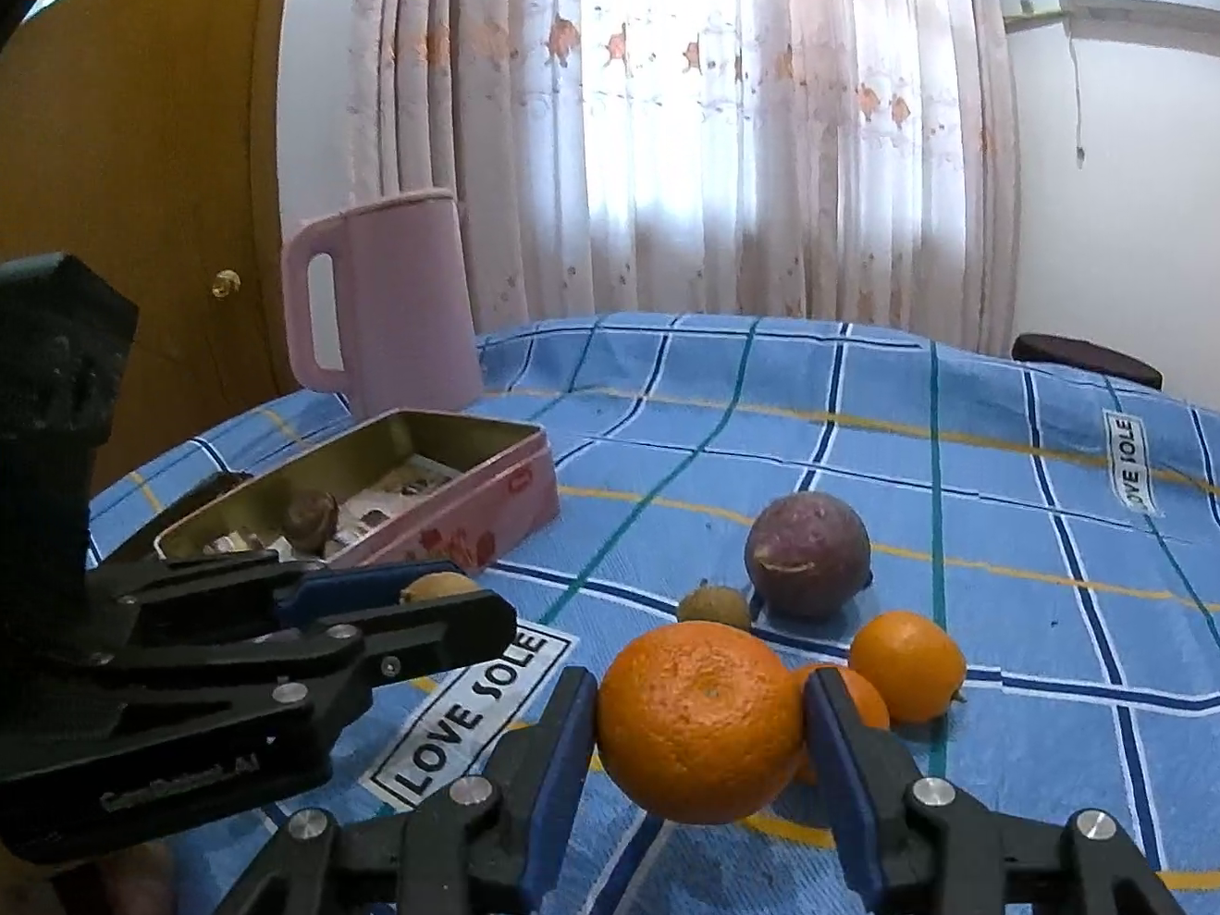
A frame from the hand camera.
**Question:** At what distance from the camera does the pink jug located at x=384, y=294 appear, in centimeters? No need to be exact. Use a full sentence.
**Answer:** From where the picture was taken, the pink jug located at x=384, y=294 is about 41 centimeters away.

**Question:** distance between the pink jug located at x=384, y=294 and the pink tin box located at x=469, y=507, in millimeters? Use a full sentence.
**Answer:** The distance from the pink jug located at x=384, y=294 to the pink tin box located at x=469, y=507 is 310 millimeters.

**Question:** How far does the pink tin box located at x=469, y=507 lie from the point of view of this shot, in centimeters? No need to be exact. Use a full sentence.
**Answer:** In this image, the depth of the pink tin box located at x=469, y=507 is roughly 25 centimeters.

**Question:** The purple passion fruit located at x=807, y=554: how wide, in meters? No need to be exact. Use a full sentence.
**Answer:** The real width of the purple passion fruit located at x=807, y=554 is roughly 0.05 meters.

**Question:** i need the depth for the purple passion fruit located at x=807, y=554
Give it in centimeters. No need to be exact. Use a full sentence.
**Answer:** The purple passion fruit located at x=807, y=554 is at a depth of 20 centimeters.

